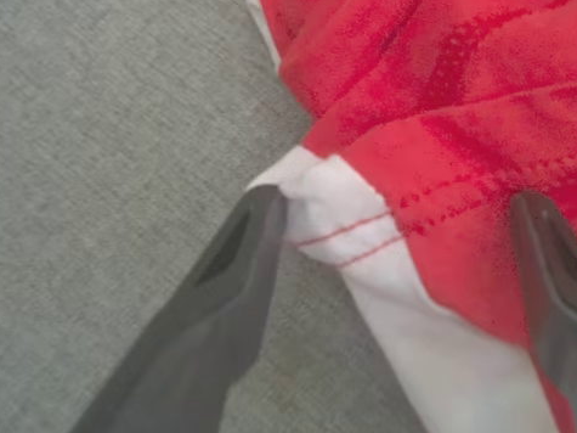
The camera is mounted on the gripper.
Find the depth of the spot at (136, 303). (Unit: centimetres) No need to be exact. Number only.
15
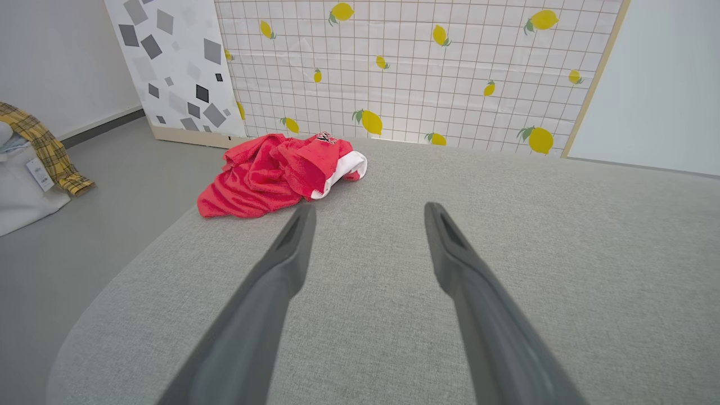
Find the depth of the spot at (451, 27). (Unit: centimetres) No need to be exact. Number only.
81
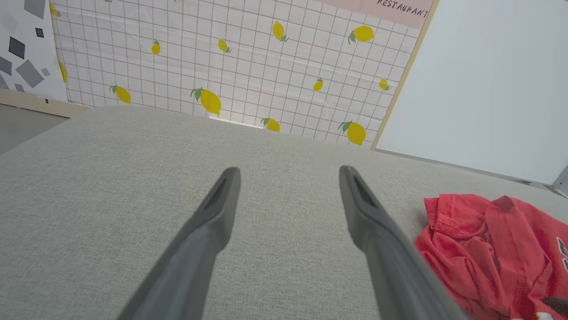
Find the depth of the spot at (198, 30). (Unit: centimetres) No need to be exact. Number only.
82
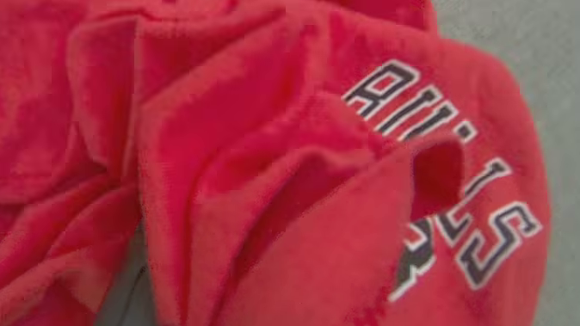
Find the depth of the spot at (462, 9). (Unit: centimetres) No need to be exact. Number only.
18
